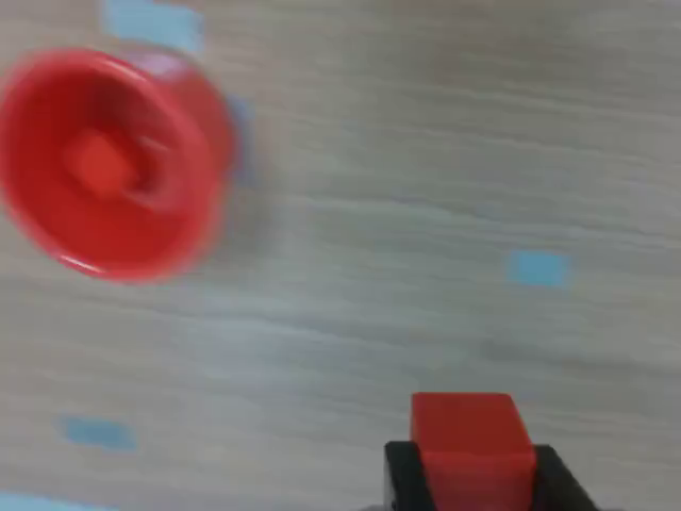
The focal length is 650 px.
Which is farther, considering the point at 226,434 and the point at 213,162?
the point at 226,434

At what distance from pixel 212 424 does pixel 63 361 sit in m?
0.10

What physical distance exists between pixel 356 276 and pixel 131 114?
0.466 ft

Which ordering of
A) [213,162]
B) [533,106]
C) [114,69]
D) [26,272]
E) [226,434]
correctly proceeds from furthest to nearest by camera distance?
[226,434], [26,272], [533,106], [213,162], [114,69]

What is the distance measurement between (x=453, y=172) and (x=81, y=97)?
180mm

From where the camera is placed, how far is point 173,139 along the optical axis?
1.071ft

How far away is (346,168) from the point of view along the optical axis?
33.0cm

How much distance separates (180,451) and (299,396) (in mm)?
94

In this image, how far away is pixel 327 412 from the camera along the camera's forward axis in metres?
0.40

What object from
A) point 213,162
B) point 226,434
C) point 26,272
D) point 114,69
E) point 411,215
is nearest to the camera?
point 114,69

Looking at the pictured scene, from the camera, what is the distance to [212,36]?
31.0 cm

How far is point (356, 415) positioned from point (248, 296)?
10.1 cm

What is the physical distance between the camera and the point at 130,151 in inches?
12.68

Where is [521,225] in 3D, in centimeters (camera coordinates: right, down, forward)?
(9.3, -1.7, 33.3)

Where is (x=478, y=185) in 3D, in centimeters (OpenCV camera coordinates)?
(7.0, -3.6, 32.7)

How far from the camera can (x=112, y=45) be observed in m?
0.32

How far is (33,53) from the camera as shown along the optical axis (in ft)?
1.06

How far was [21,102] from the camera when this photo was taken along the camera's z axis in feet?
0.88

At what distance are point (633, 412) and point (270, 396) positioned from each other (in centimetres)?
21.1

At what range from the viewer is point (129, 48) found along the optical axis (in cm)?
31.6

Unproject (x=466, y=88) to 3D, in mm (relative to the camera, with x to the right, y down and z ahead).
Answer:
(60, -79, 307)

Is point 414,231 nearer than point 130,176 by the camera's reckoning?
No

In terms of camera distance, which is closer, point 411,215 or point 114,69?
point 114,69
